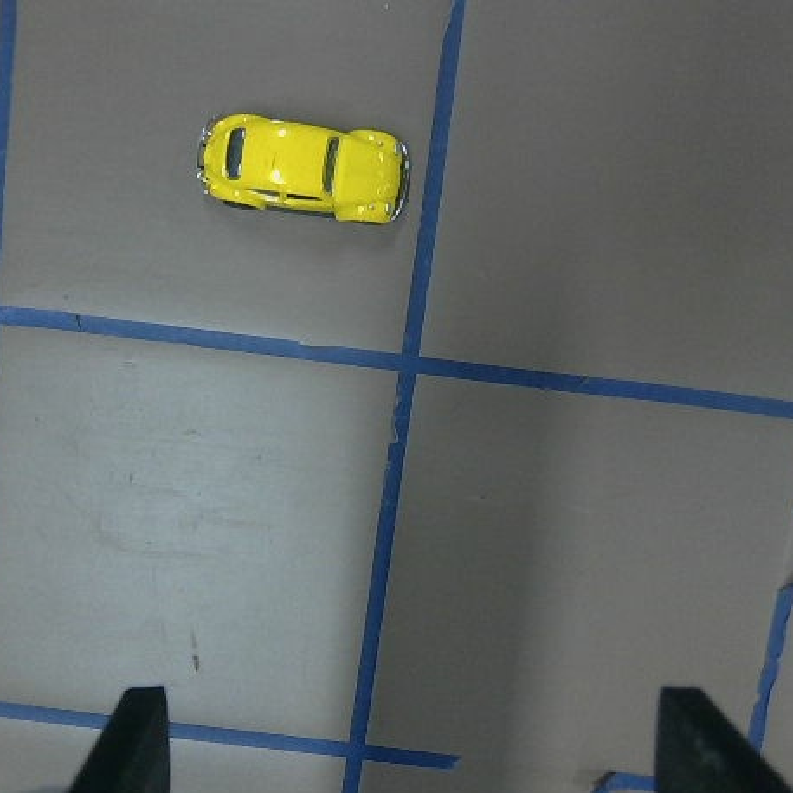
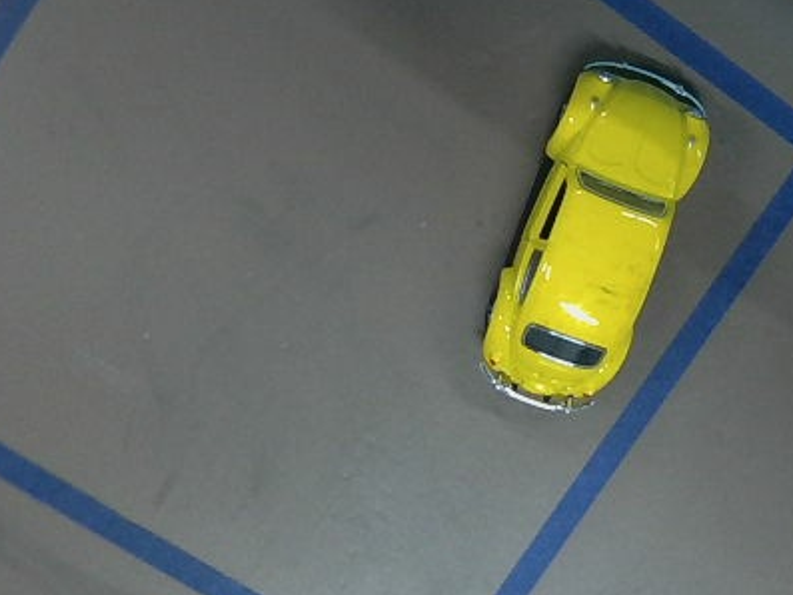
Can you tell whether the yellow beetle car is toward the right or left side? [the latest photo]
right
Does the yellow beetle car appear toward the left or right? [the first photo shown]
left
